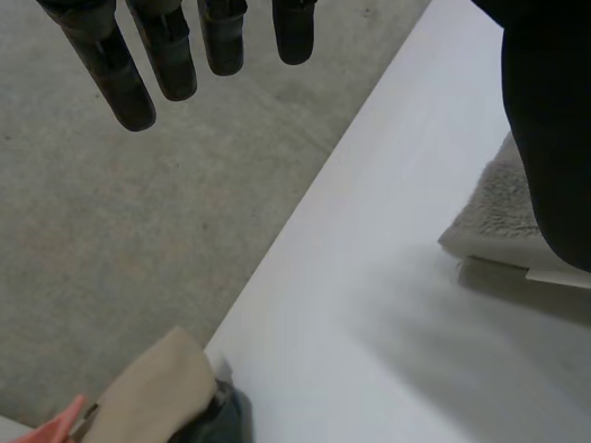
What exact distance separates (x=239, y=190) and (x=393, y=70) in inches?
11.56

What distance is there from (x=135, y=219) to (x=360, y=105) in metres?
0.38

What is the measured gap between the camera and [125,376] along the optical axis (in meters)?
0.41

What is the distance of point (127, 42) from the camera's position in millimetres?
600

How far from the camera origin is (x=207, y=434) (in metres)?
0.32

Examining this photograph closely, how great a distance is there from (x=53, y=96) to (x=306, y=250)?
38.9 centimetres

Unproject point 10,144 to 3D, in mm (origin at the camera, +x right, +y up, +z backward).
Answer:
(-367, 100, -575)

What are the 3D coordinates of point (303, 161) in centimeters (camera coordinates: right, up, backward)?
(1.2, 9.3, -68.5)

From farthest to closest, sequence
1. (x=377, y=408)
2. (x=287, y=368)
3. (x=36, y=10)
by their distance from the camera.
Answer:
(x=36, y=10), (x=287, y=368), (x=377, y=408)

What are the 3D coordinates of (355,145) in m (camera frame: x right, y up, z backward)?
(0.082, 0.104, -0.607)

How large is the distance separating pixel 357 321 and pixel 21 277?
48.5 centimetres

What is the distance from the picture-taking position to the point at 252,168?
0.67 meters

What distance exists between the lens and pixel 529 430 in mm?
182

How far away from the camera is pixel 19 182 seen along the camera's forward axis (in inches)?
22.92

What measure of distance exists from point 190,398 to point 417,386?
0.640ft

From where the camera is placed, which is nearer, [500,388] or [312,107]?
[500,388]

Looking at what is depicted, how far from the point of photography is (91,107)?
597 millimetres

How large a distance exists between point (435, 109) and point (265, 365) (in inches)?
12.12

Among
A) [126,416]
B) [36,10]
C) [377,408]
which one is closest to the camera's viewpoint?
[377,408]

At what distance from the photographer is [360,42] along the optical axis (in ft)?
2.27

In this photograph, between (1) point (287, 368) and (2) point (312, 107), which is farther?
(2) point (312, 107)

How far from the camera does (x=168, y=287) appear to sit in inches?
25.54
